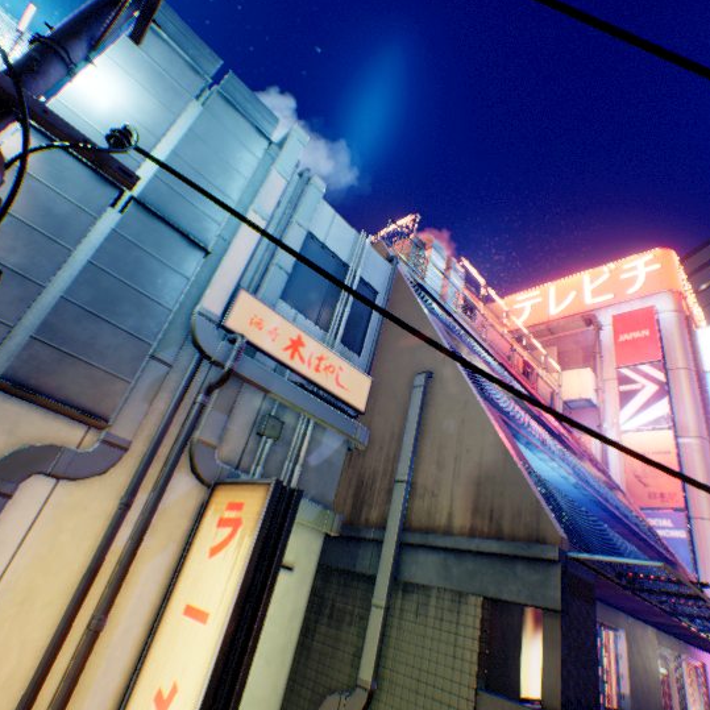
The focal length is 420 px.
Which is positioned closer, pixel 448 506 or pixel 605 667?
pixel 448 506

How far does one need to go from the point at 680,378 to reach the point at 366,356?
2613 cm

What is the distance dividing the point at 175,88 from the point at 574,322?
30.4 metres

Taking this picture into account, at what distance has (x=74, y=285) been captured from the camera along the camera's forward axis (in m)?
4.56

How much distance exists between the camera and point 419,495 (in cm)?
789

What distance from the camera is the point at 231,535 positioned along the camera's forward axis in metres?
4.46

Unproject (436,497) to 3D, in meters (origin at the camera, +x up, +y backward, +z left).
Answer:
(-2.58, -7.61, -1.49)

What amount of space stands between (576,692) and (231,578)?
4.84 metres

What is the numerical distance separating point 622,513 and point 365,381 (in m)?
12.5

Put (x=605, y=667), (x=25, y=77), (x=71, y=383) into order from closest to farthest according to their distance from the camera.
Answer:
(x=25, y=77)
(x=71, y=383)
(x=605, y=667)

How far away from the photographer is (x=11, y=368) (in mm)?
4059

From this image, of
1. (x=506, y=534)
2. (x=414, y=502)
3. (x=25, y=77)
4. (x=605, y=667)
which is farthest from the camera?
(x=605, y=667)

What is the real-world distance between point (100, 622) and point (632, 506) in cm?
2335

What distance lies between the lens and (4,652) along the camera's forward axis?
157 inches

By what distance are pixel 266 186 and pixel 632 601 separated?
10.8 meters

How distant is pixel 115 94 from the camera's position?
209 inches

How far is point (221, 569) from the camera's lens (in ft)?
14.0

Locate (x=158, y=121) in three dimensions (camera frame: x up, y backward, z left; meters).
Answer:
(3.07, -5.63, 2.57)

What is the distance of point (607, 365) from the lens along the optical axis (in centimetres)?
2877

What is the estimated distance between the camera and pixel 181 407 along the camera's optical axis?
5514 mm

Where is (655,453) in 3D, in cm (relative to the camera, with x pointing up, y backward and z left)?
(-560, -2330, -1706)

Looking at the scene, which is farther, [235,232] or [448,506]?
[448,506]

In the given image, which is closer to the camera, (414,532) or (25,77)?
(25,77)
